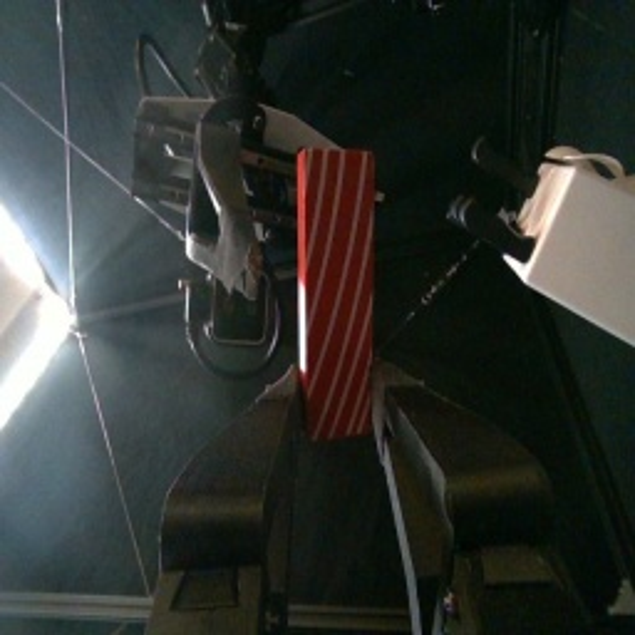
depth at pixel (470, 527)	7 cm
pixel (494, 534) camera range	7 cm
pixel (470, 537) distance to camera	7 cm
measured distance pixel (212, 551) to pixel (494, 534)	5 cm
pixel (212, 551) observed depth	7 cm
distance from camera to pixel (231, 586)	7 cm
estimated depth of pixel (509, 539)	7 cm
